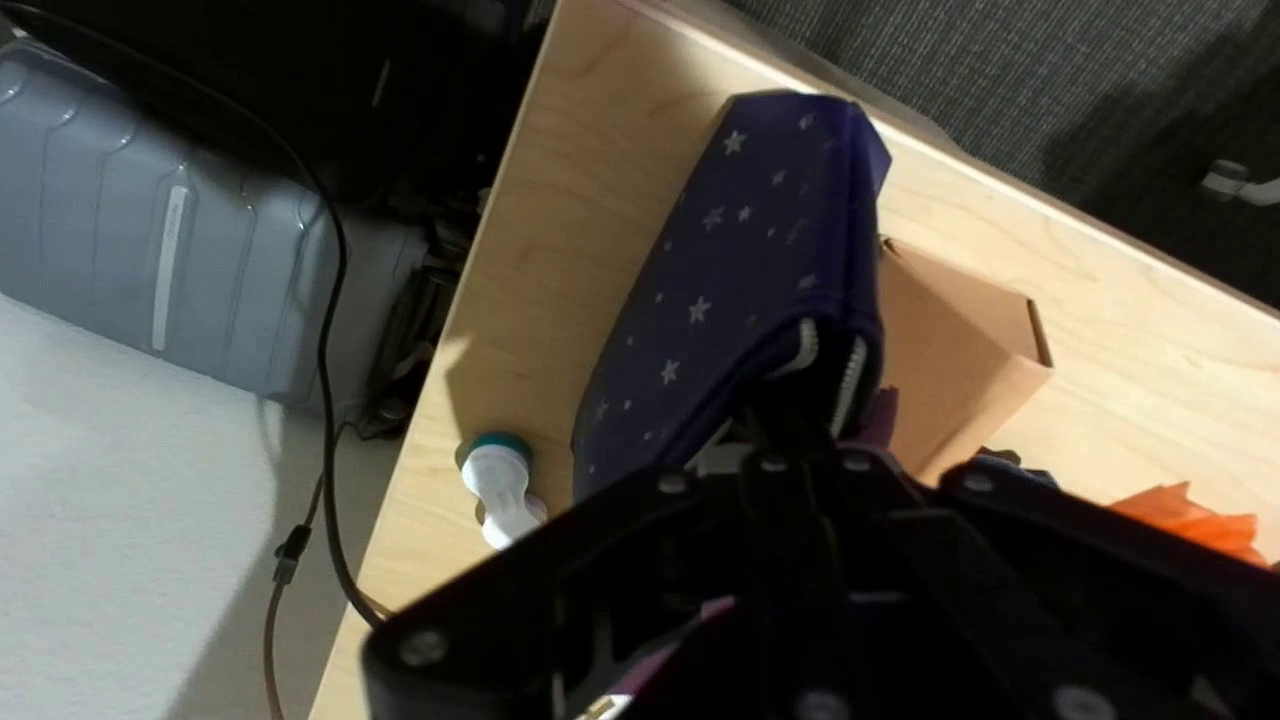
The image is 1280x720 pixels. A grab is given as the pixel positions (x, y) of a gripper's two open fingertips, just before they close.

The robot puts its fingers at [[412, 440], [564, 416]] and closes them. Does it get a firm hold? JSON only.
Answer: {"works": false, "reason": "slips"}

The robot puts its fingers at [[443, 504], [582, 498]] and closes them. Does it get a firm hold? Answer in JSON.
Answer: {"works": true}

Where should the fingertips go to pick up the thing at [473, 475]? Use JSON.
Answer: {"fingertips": [[481, 412], [513, 538]]}

